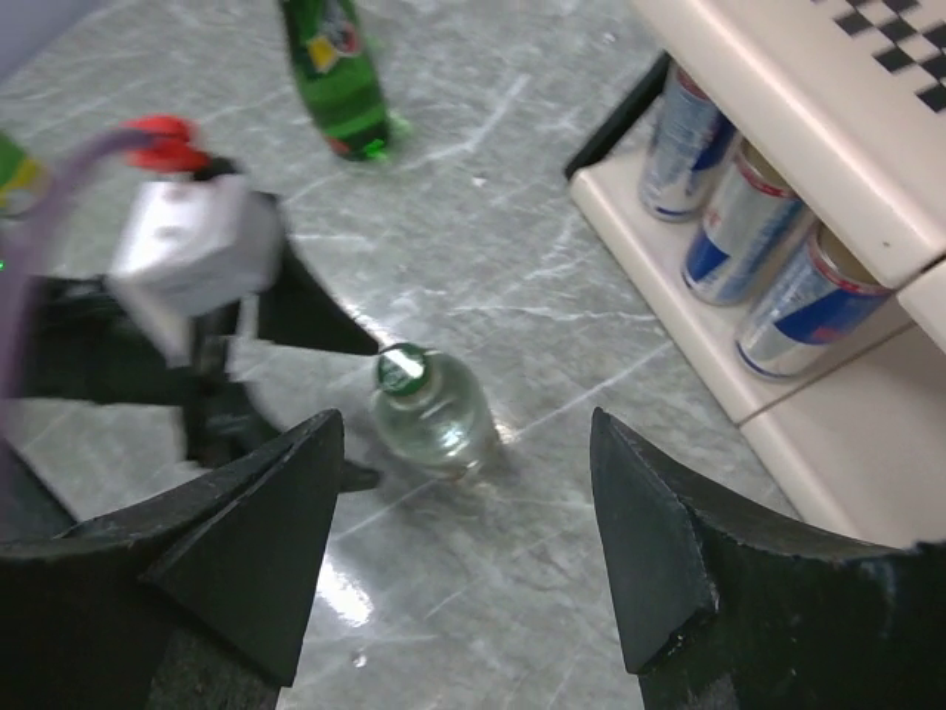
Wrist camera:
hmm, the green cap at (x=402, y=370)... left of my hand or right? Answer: left
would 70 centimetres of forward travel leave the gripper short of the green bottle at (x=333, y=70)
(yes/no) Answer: no
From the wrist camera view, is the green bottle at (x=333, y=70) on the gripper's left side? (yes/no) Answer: yes
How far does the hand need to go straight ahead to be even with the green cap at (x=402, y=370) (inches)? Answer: 3.4 inches
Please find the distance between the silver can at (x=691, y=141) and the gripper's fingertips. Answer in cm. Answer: 29.9 centimetres
